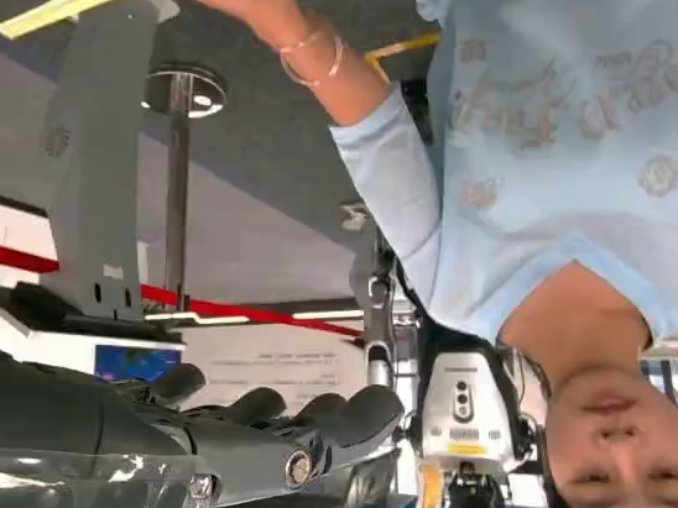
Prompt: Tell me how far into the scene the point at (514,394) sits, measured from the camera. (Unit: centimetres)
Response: Approx. 181.4 cm

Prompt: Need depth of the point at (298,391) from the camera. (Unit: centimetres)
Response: Approx. 801.4 cm

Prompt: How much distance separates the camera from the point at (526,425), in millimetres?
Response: Approx. 1809 mm

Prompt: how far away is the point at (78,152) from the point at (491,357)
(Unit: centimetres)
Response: Approx. 140.5 cm

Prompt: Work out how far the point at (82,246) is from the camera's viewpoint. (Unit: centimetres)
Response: Approx. 123.4 cm

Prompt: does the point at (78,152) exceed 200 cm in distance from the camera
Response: No

